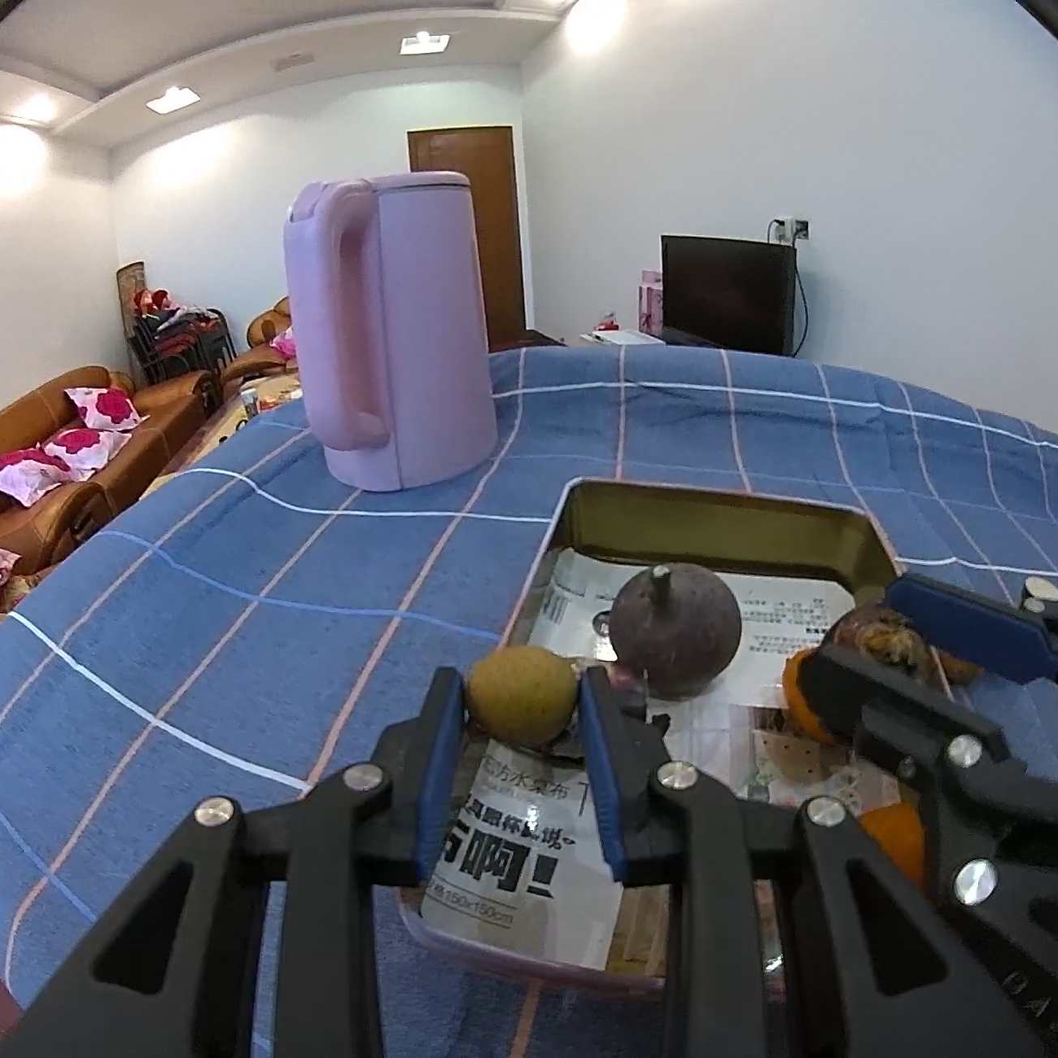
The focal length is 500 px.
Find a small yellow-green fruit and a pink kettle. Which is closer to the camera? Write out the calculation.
Small yellow-green fruit: at (522, 696), depth: about 10.7 cm
Pink kettle: at (381, 259), depth: about 24.6 cm
Depths: 10.7 < 24.6
Closer to the camera: small yellow-green fruit
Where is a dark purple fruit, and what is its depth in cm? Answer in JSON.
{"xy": [675, 618], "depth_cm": 15.7}
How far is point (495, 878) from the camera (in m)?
0.12
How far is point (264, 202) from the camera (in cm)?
278.6
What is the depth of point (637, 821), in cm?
7.0
